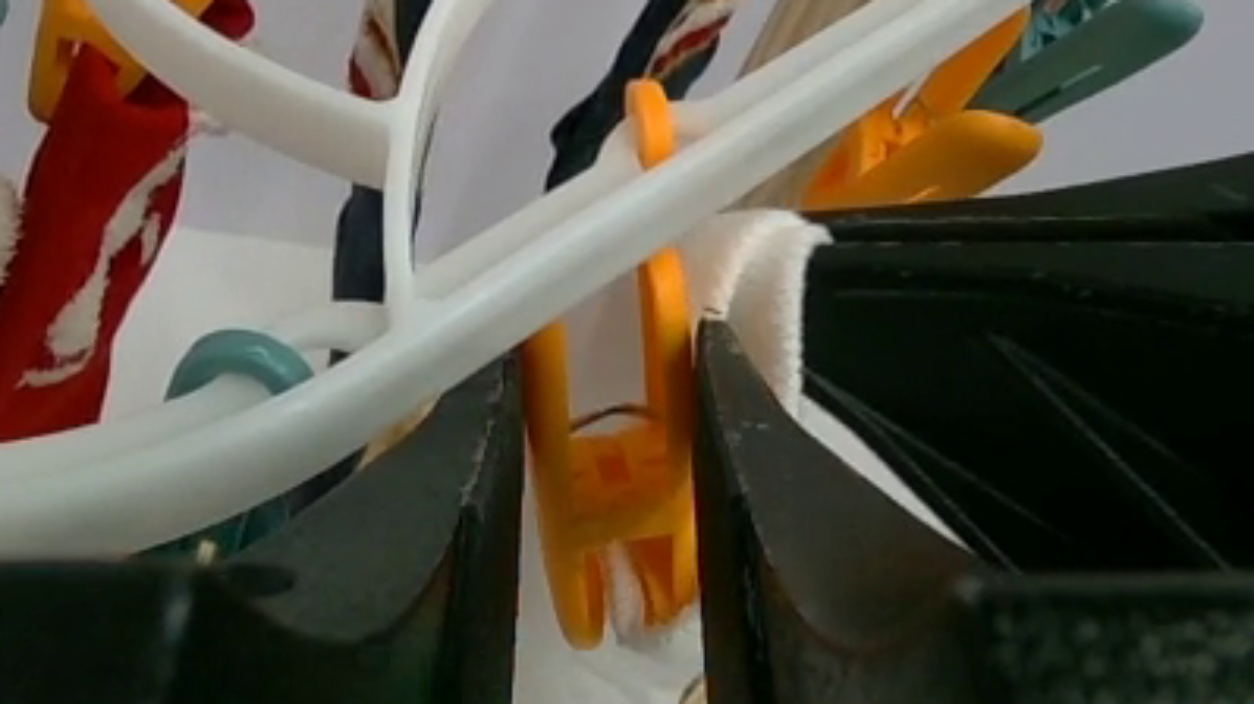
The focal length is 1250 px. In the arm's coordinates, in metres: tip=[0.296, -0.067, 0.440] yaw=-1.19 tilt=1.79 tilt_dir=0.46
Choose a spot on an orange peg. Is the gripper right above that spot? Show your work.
Orange peg: pixel (623, 482)
Spot straight below the gripper: (602, 354)
Offset right in the image ≈ 0.004 m
Offset up in the image ≈ -0.014 m
Image right, in the arm's axes = (cos(yaw), sin(yaw)) = (cos(-1.19), sin(-1.19)) = (0.372, -0.928)
Image up, in the arm's axes = (-sin(yaw), cos(yaw)) = (0.928, 0.372)
Move = offset right × image right + offset up × image up = 0.004 × (0.372, -0.928) + (-0.014) × (0.928, 0.372) = (-0.012, -0.009) m
Goal = tip + move = (0.296, -0.067) + (-0.012, -0.009) = (0.284, -0.076) m
Length of the move = √((-0.012)² + (-0.009)²) = 0.015 m
Lined up (within 0.02 m)? 0.015 < 0.02, so yes
